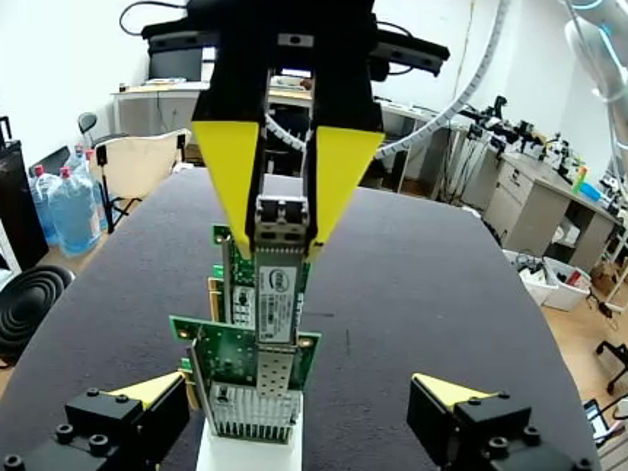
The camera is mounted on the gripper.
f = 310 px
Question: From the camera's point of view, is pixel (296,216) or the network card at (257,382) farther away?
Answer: The network card at (257,382).

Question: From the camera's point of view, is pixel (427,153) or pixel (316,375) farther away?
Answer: Pixel (427,153).

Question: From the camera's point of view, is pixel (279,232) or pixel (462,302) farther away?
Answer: Pixel (462,302).

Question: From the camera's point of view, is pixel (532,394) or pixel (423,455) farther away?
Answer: Pixel (532,394).

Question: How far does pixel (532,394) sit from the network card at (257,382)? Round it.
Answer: About 34 cm.

